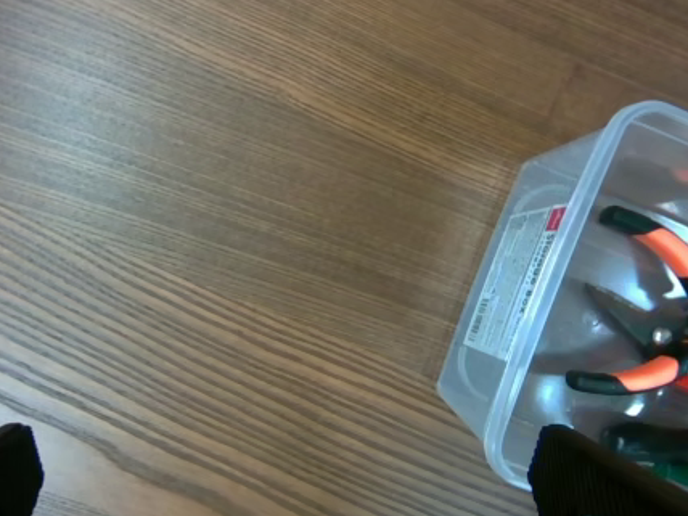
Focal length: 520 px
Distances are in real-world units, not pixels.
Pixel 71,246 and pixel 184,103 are 10.7 cm apart.
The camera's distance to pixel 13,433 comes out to 8.2 cm.
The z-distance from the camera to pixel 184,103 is 30.1 cm.
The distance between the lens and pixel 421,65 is 32.7 cm.
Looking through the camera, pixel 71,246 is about 29.1 cm away.
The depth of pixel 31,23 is 28.3 cm.
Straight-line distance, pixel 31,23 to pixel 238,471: 29.3 cm.
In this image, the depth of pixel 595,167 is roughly 23.7 cm.
